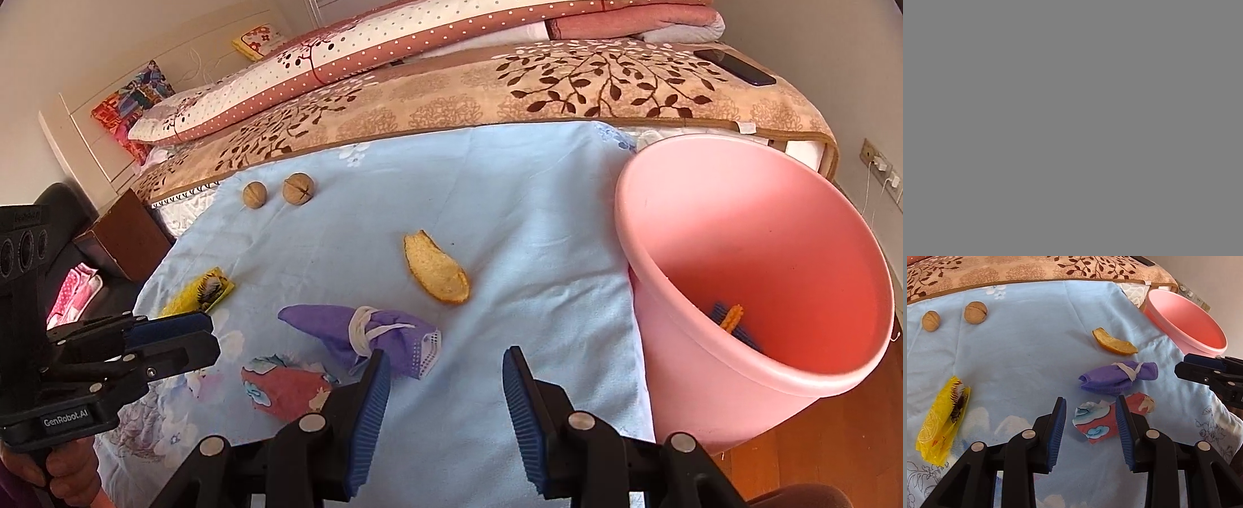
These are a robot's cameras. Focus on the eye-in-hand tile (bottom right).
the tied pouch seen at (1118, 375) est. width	3cm
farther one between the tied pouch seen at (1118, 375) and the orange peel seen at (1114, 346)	the orange peel
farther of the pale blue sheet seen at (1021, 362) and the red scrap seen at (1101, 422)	the pale blue sheet
